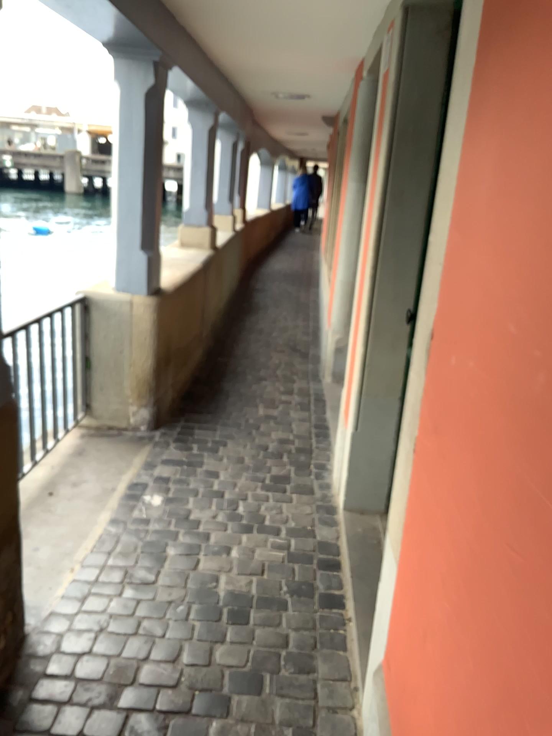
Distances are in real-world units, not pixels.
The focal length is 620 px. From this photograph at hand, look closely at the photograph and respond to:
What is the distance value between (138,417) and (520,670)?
2912 mm

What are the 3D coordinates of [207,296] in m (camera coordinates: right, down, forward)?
(-0.52, -0.49, 4.72)

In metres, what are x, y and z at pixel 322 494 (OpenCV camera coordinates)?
(0.21, 0.61, 2.81)

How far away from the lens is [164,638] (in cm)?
187

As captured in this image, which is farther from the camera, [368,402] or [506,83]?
[368,402]

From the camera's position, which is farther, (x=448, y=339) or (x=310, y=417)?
(x=310, y=417)

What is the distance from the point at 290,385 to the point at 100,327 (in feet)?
4.73

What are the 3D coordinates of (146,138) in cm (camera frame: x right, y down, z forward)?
(-61, -106, 296)

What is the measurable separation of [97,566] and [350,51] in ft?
10.2

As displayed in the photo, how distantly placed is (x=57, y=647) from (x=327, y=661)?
0.79 m

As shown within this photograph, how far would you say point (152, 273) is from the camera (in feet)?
10.6

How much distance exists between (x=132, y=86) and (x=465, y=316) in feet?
8.13

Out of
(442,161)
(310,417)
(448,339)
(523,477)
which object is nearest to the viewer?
(523,477)

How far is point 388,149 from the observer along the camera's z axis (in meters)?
2.28

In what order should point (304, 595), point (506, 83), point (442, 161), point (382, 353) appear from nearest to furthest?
point (506, 83), point (442, 161), point (304, 595), point (382, 353)

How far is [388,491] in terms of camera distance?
8.11 ft

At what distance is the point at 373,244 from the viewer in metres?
2.32

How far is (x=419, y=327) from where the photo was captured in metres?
1.37

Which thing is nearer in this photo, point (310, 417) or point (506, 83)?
point (506, 83)

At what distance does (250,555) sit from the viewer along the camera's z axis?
2316 millimetres

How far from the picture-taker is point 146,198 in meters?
3.07

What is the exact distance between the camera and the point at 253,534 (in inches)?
96.4

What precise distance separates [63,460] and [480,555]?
257cm
